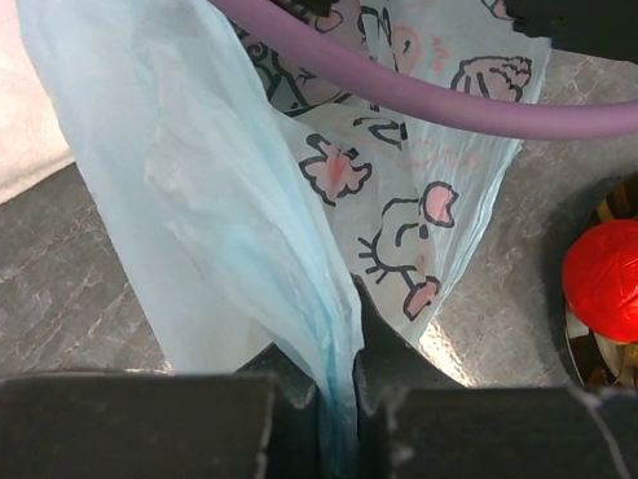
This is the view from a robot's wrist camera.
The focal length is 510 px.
what depth is the spot at pixel x=583, y=294 at

31.9 cm

Using depth, how far is the spot at pixel x=488, y=249 from the spot at pixel x=517, y=325?

6.1 cm

distance from the spot at pixel x=583, y=294 to the spot at pixel x=546, y=4?

22.1 cm

How far is the spot at pixel x=106, y=355 from where the picture was taken?

33.7 cm

distance the spot at pixel x=106, y=355 and the spot at pixel x=514, y=320

28.7 cm

I need to know which is nearer the camera, the spot at pixel x=546, y=4 or the spot at pixel x=557, y=155.

the spot at pixel x=546, y=4

Depth of the spot at pixel x=517, y=325 from the viewer?

37.4 cm

How far is the spot at pixel x=488, y=249 from where the picture was taken?

37.5 cm

